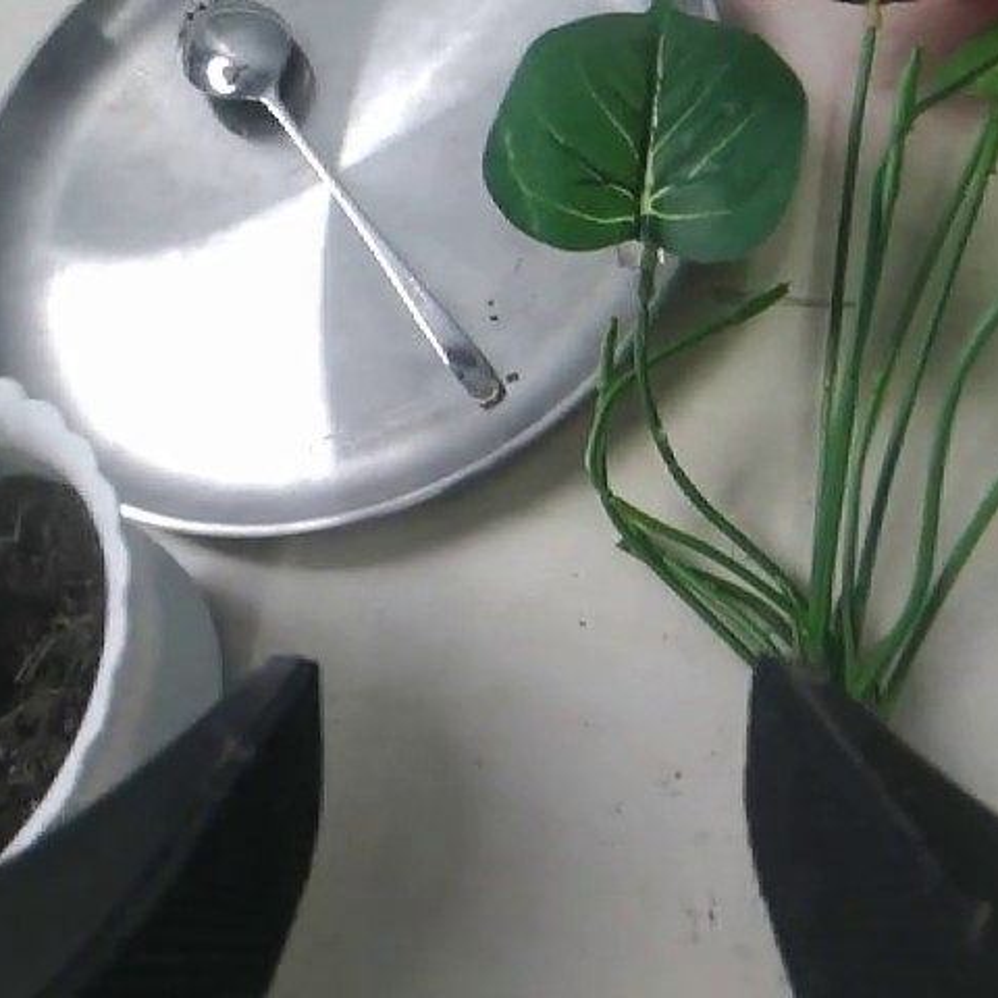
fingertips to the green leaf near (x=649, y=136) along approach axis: 0.157m
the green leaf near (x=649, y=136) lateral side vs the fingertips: right
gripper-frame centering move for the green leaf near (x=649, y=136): right: 0.028m, up: 0.058m
